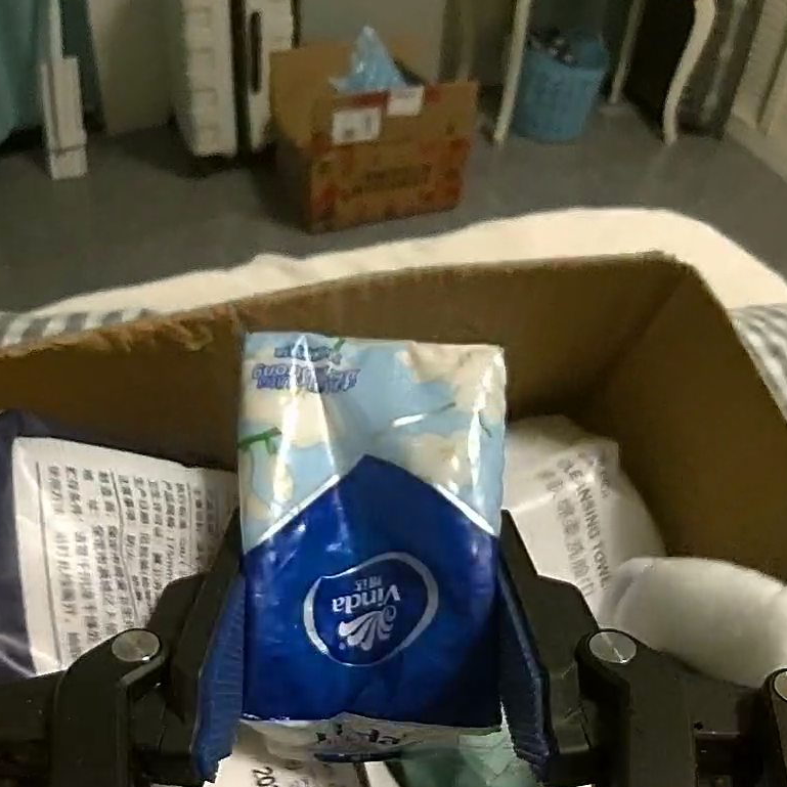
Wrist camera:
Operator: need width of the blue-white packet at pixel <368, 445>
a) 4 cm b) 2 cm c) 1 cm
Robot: a
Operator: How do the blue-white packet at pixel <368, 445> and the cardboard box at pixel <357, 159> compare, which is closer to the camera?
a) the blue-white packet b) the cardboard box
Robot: a
